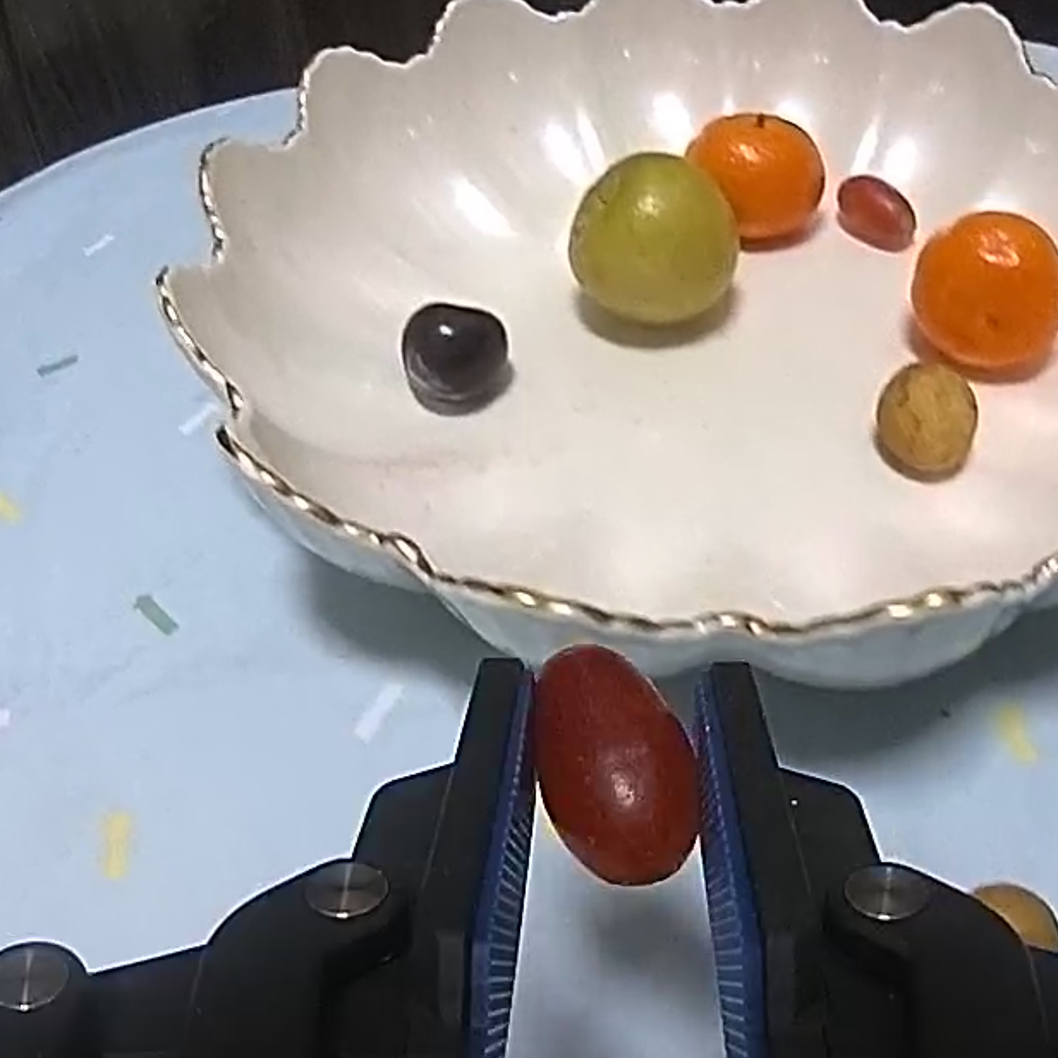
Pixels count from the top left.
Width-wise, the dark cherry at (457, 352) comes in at 2.8cm.
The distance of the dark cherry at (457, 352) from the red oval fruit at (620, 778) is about 18.2cm.
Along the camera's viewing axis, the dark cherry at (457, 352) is 27.4cm out.
